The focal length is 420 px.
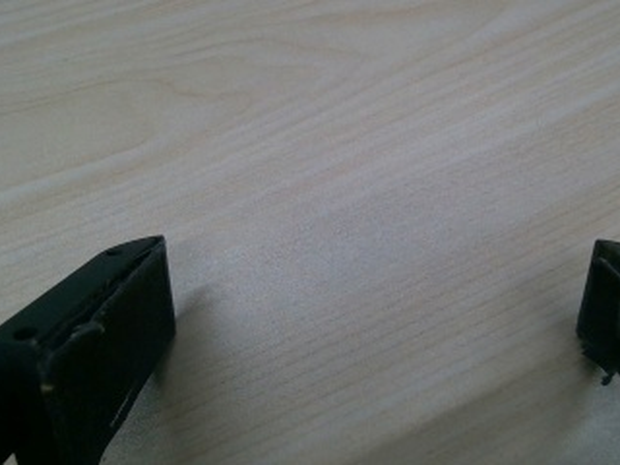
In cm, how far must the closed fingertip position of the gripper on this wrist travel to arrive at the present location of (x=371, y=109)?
4.7

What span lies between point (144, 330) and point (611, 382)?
0.099m

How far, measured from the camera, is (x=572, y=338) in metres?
0.093

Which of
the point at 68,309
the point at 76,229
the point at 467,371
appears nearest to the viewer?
the point at 68,309

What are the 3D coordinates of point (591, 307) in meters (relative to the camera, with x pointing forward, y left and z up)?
(0.079, -0.056, -0.015)

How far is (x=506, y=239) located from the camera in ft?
0.344

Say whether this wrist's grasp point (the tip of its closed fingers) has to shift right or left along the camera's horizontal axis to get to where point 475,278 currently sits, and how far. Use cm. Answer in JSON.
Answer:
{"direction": "right", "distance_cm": 2.4}

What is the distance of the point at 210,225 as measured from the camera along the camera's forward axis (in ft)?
0.369

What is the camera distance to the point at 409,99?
12.7cm

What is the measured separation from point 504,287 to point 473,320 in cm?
1.2

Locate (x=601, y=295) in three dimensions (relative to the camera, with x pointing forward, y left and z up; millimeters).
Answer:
(76, -56, -12)

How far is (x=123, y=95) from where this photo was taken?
13.5 cm

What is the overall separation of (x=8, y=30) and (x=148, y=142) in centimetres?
7.6

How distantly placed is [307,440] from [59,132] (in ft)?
0.368

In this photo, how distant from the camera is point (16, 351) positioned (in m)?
0.056

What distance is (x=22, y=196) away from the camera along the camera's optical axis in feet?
0.396

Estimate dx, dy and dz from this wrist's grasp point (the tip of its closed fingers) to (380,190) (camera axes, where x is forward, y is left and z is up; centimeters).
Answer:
(0.1, -0.2, 1.9)

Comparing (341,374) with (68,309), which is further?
(341,374)

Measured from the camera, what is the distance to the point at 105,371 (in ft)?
0.223

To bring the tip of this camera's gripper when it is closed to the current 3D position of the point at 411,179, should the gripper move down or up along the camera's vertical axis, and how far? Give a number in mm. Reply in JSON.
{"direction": "up", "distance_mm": 22}

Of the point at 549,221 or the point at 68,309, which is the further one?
the point at 549,221

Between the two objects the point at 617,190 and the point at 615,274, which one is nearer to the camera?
the point at 615,274

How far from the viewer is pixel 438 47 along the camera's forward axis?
0.444ft

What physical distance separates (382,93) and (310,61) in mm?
27

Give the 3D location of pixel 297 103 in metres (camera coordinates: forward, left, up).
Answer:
(0.129, 0.004, 0.039)

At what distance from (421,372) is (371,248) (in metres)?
0.032

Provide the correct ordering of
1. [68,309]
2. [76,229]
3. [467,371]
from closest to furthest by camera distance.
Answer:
[68,309] → [467,371] → [76,229]
